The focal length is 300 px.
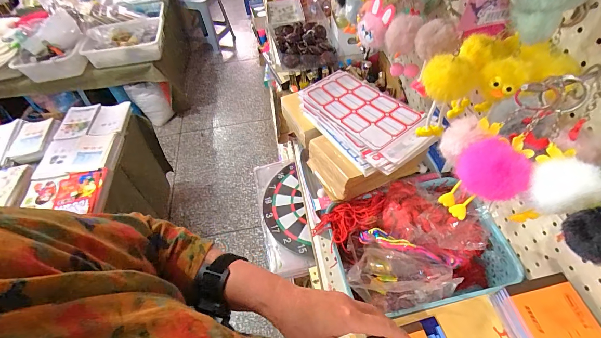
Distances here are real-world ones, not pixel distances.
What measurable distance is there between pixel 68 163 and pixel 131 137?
0.229 meters

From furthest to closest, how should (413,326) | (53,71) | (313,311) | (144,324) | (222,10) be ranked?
(222,10) → (53,71) → (413,326) → (313,311) → (144,324)

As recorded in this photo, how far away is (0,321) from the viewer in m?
0.155

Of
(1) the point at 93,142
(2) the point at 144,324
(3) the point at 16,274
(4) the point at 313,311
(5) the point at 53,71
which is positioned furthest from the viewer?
(5) the point at 53,71

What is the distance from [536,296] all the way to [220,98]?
2.078 metres

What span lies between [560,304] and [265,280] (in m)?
0.345

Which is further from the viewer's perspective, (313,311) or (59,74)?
(59,74)

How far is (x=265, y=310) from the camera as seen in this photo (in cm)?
32.5

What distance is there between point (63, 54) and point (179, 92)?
2.146 feet

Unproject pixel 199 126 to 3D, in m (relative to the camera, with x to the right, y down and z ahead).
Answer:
(-0.669, -0.284, 1.954)

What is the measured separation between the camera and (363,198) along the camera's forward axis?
1.796 ft

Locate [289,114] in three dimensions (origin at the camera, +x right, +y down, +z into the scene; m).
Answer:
(-0.023, -0.119, 0.648)

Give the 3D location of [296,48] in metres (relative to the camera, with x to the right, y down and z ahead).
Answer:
(-0.011, -0.343, 0.841)

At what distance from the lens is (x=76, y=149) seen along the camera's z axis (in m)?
1.102

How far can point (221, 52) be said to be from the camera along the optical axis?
257.1cm

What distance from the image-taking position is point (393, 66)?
0.487 m

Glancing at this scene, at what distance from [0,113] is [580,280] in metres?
2.723

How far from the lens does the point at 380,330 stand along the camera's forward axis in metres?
0.329

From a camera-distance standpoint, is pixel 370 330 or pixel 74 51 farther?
pixel 74 51

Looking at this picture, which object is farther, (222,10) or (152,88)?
(222,10)

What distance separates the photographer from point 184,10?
2187 millimetres

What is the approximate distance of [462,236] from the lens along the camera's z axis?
0.465 metres

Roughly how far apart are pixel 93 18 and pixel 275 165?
5.424 feet
